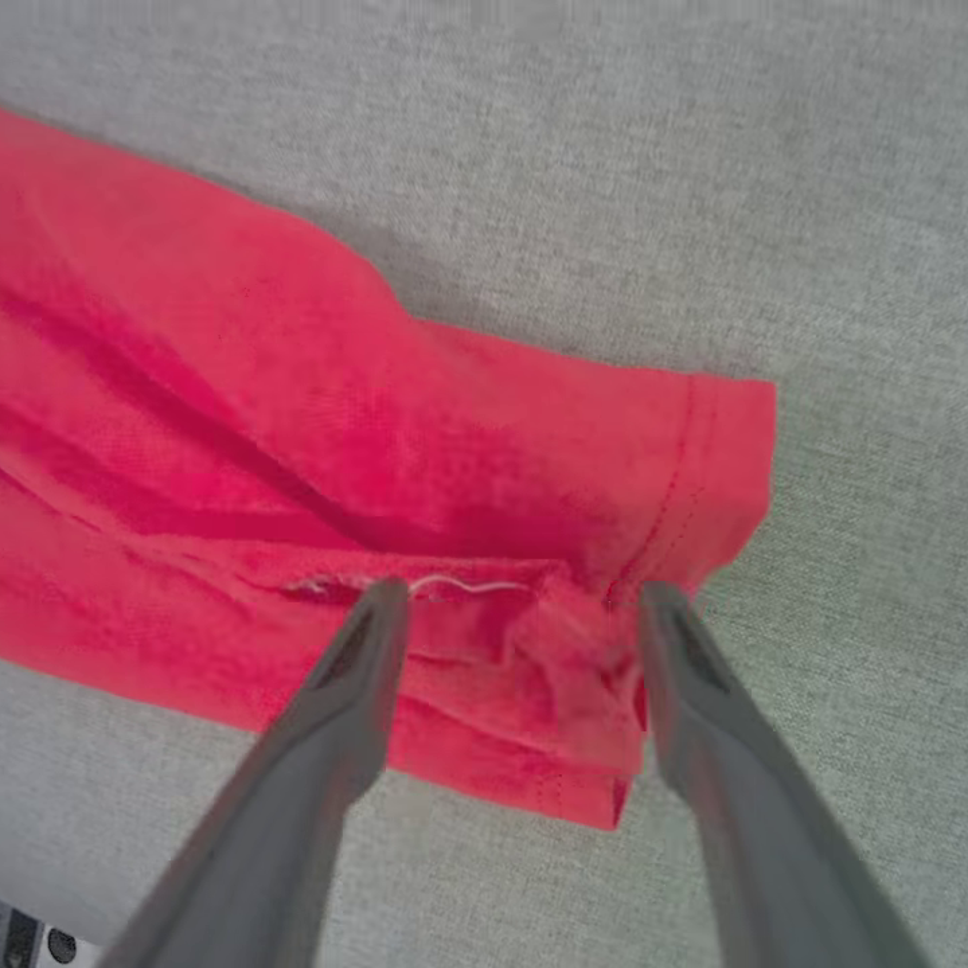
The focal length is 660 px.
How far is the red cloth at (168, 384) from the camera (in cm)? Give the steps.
Physical span ≈ 13.3 cm
Opposite edges: (69, 678), (234, 194)
Span in the image = √((234 - 69)² + (678 - 194)²) = 511 px
Depth = focal length · physical span / span in the image = 660 · 13.3 / 511 = 17.2 cm
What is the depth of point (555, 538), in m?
0.14
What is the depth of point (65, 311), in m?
0.16
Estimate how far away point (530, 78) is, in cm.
15.5
